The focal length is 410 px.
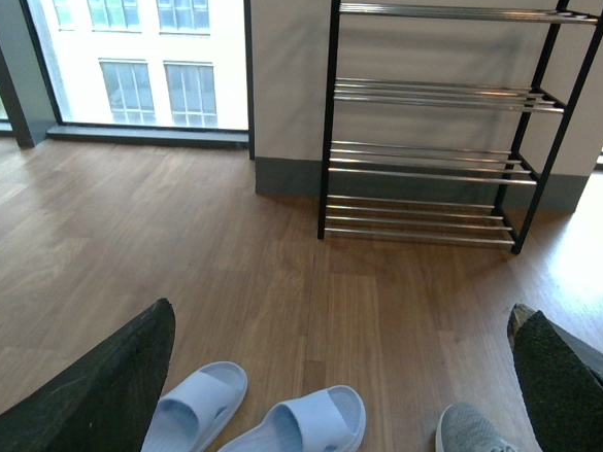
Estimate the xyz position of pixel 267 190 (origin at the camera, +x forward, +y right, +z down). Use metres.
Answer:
(1.223, -0.101, -0.104)

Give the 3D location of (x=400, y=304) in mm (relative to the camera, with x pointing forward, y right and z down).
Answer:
(818, 197, 156)

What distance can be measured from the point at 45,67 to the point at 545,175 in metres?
1.733

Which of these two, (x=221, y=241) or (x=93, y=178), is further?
(x=93, y=178)

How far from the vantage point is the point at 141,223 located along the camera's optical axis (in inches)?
41.55

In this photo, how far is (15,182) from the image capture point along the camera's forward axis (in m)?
1.253

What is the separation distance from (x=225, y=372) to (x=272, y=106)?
703 mm

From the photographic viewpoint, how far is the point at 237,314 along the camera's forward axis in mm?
785

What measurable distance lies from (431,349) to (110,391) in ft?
2.390

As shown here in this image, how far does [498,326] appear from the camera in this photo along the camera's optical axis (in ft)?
2.526

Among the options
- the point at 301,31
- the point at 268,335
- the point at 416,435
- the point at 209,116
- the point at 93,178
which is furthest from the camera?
the point at 209,116

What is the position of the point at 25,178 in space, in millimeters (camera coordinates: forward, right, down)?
(1282, -869, -149)

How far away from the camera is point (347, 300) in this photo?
0.823 m

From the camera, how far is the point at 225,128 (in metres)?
1.819

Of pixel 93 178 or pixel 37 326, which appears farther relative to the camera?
pixel 93 178

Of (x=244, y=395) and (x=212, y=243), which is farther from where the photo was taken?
(x=212, y=243)

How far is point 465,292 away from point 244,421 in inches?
20.07

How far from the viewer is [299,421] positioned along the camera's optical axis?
0.526 meters

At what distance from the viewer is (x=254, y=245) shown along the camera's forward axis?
0.975m

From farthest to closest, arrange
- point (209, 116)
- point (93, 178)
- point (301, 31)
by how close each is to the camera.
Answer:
point (209, 116) > point (93, 178) > point (301, 31)

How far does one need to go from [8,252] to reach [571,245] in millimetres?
1341

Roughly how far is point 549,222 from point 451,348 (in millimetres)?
581

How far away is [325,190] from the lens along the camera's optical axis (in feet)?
3.192
